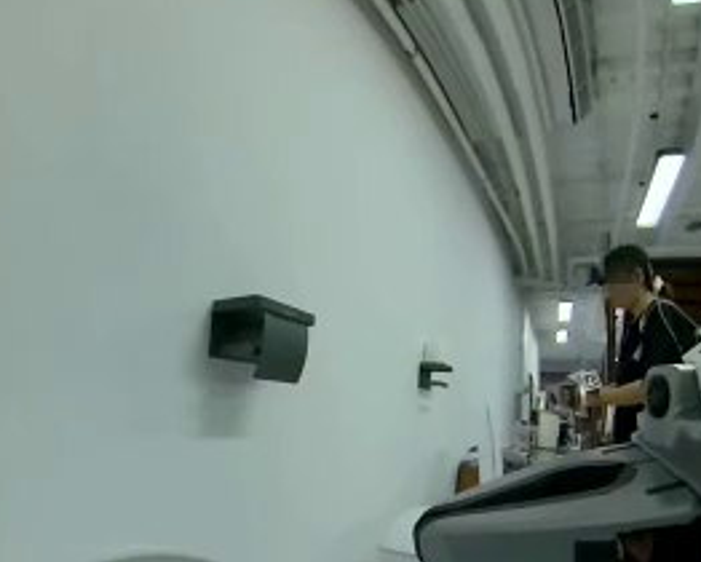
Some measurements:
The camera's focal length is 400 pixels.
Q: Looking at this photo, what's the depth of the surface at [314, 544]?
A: approx. 34.8 in
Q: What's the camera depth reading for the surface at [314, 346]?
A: approx. 37.3 in
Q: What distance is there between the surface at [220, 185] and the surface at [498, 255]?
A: approx. 143.0 in
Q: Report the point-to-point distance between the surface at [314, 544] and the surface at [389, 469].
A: approx. 19.1 in
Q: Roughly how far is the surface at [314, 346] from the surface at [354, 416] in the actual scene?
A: approx. 11.3 in
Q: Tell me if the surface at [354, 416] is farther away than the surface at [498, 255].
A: no
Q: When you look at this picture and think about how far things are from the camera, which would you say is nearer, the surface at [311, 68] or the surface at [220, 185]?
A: the surface at [220, 185]
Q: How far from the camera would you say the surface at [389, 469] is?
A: approx. 52.0 in
